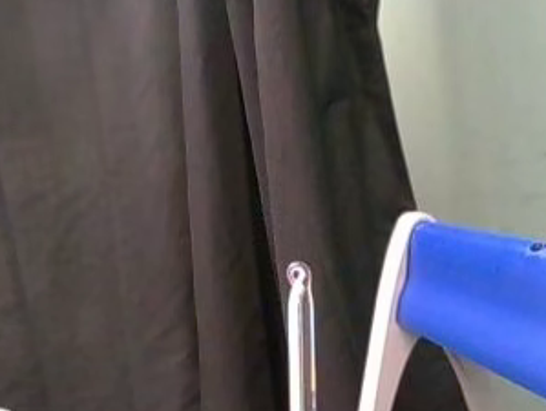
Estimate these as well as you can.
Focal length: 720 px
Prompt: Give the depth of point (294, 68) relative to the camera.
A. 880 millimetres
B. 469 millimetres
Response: A.

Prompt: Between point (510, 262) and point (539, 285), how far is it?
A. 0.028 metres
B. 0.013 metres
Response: A.

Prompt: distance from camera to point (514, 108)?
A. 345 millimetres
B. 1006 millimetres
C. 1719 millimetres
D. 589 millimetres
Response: B.

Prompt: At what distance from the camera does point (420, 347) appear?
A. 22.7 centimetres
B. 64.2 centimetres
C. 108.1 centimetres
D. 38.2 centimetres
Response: C.

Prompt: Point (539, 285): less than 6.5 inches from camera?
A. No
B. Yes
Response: A.

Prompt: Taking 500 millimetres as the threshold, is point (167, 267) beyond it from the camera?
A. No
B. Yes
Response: B.

